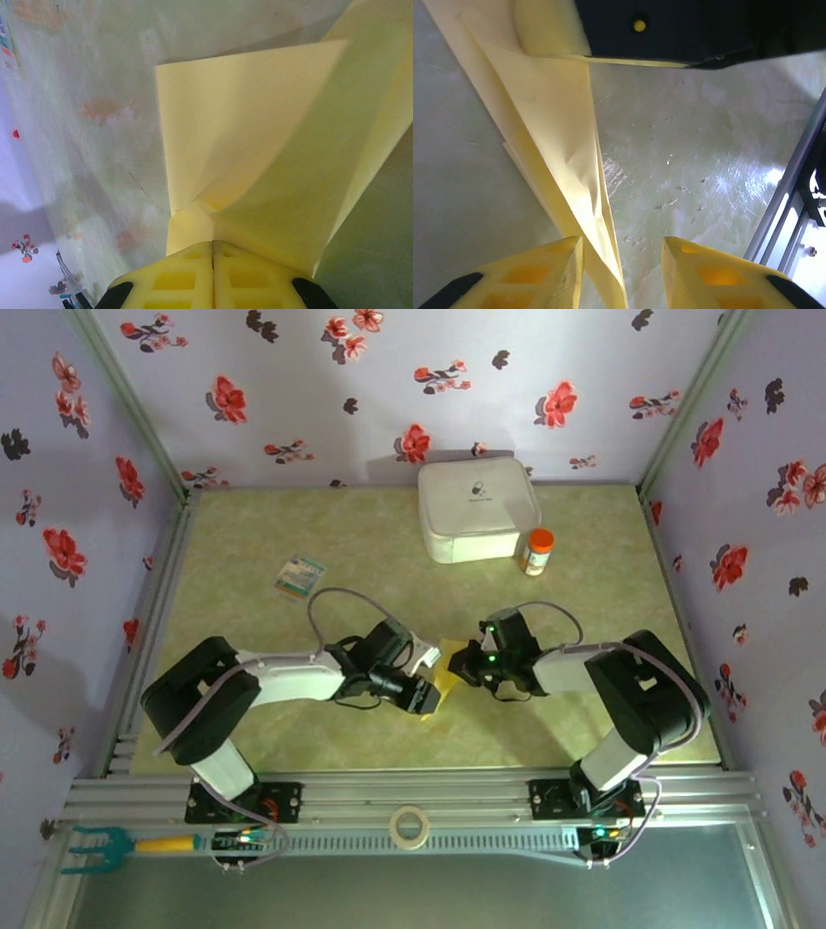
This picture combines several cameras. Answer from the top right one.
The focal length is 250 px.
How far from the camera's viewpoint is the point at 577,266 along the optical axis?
88mm

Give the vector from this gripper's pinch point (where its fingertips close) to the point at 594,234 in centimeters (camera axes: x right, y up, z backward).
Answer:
(-1.3, -0.7, -1.9)

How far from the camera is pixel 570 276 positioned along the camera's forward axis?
0.260 feet

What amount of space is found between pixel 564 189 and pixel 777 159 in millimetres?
198

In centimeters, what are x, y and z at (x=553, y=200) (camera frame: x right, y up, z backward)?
(-2.7, -1.9, -10.6)

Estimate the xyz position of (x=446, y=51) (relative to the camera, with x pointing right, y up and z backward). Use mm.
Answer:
(-59, 35, -86)

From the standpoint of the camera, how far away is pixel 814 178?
245 mm

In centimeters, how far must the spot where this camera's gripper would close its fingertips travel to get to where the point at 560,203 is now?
3.0

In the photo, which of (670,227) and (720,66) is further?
(670,227)

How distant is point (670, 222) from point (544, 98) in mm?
96

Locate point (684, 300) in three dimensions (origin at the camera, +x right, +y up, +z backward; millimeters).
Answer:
(18, -41, -70)

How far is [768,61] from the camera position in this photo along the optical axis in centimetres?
21.1

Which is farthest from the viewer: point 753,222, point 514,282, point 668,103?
point 753,222

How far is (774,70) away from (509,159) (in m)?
0.23

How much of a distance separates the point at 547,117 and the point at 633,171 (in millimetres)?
51

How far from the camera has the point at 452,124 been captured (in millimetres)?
87

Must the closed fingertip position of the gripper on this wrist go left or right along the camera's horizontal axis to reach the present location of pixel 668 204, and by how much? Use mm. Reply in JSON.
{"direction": "right", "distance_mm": 27}

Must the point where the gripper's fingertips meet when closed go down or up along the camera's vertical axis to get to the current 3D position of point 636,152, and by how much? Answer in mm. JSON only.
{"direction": "up", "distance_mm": 31}

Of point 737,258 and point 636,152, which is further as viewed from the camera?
point 636,152

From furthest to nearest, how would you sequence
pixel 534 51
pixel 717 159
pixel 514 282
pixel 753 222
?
pixel 753 222 → pixel 717 159 → pixel 534 51 → pixel 514 282

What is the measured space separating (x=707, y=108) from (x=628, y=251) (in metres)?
0.10

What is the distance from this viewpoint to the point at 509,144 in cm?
9.7

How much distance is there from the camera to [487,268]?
67 mm

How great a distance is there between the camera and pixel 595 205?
0.386 feet

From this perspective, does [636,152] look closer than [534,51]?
No

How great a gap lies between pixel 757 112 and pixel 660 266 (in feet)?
0.47

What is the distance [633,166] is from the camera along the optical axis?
131mm
